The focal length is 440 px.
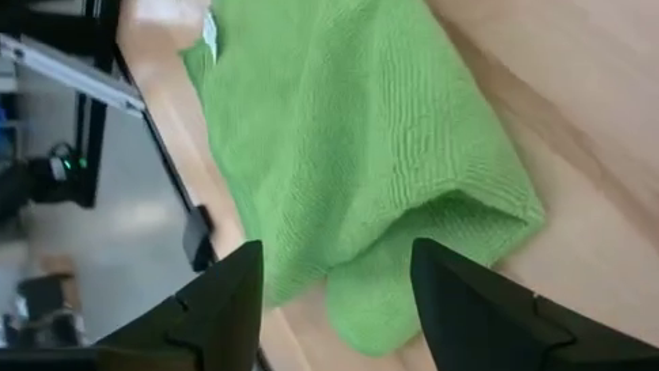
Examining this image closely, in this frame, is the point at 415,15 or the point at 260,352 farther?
the point at 260,352

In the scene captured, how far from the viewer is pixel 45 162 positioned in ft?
1.90

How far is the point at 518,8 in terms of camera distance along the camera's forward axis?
0.469 ft

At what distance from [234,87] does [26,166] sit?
474 millimetres

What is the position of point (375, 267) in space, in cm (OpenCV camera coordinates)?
(1.9, 3.4, 18.8)

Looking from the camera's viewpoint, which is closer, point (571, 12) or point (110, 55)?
point (571, 12)

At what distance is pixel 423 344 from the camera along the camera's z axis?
0.19m

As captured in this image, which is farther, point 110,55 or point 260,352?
point 110,55

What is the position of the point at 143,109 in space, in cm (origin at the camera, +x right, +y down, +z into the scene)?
(-18.3, -7.5, 41.6)

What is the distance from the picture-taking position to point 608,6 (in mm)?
125

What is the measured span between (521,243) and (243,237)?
0.19 metres

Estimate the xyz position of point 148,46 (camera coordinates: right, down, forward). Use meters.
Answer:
(-0.167, -0.128, 0.391)

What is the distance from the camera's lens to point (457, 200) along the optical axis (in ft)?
0.52

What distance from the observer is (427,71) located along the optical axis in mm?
148

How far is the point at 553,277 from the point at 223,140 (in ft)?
0.59

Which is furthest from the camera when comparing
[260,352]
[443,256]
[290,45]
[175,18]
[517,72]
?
[175,18]

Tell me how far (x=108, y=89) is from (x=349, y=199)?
33.8 centimetres

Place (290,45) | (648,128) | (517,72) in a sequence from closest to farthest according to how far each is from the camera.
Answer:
(648,128)
(517,72)
(290,45)

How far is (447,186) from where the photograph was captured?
14.2 centimetres

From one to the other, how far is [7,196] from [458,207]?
23.39 inches

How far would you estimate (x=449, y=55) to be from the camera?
5.76 inches

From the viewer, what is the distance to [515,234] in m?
0.15
